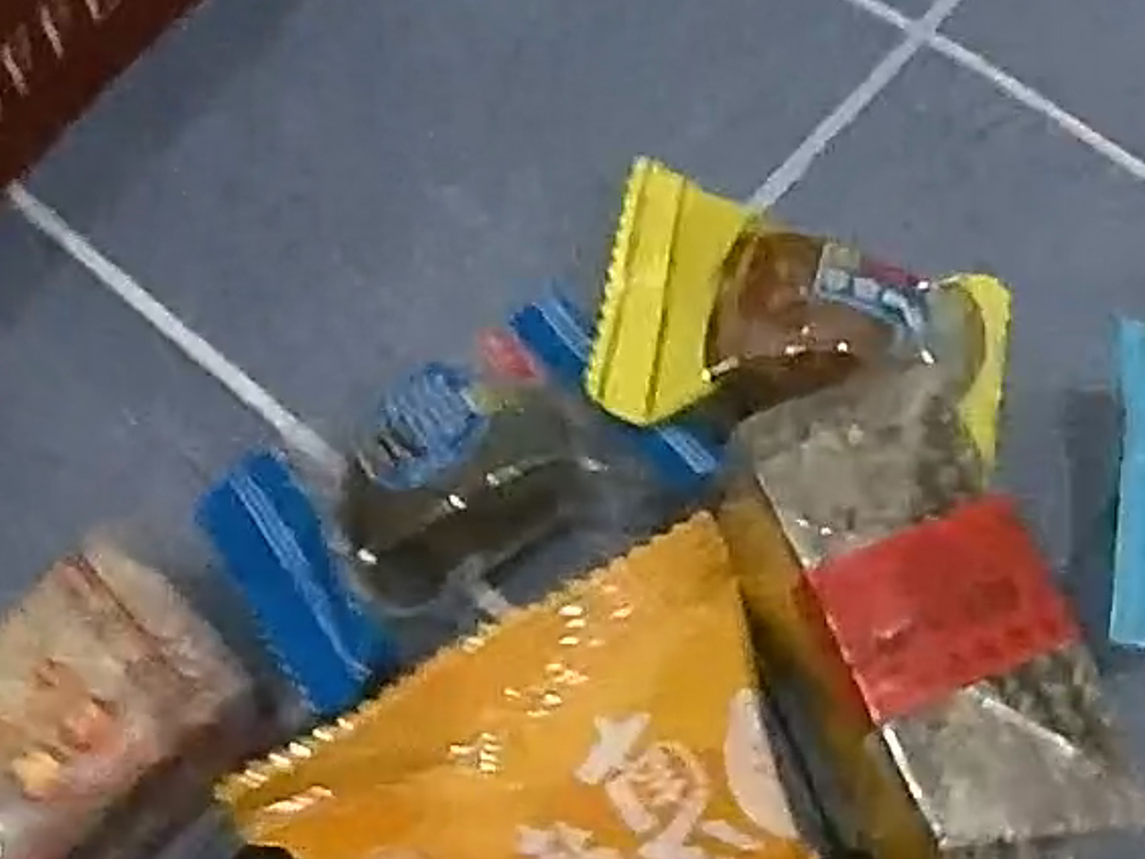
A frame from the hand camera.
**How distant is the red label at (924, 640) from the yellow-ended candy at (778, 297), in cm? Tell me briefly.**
Approximately 5.4 cm.

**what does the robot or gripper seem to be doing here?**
it's probably picking up or sorting the wrapped snacks, though no grabbing is visible in this shot.

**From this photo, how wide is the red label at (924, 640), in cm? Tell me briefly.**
1.8 cm wide.

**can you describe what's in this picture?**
a bunch of individually wrapped snacks or sweets is lying on a blue-grey tiled surface with pale grout lines. some wrappers are clear in the middle with coloured ends, and others are more opaque or carry a coloured band. part of a dark reddish-brown object pokes in at the top left corner.

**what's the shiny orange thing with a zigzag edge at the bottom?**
it looks like a sealed snack packet with pale writing on it.

